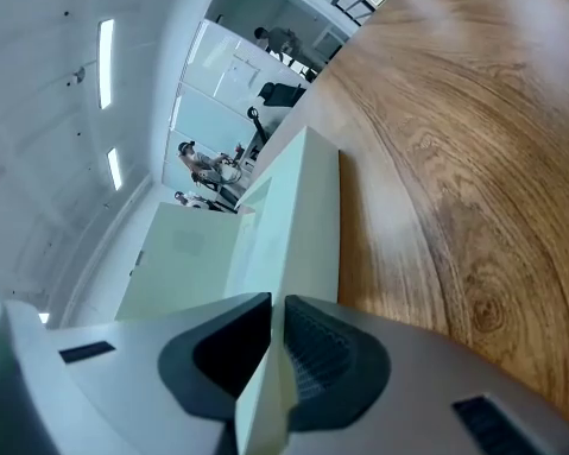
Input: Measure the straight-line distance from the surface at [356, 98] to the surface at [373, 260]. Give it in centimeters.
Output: around 26.1cm
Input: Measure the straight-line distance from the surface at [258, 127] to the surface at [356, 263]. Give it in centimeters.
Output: around 277.2cm
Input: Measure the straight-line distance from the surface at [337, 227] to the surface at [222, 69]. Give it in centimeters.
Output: around 317.9cm
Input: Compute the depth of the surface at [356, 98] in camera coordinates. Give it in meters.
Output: around 0.235m
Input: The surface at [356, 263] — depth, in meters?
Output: around 0.146m
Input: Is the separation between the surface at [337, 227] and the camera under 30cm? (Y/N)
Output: Y
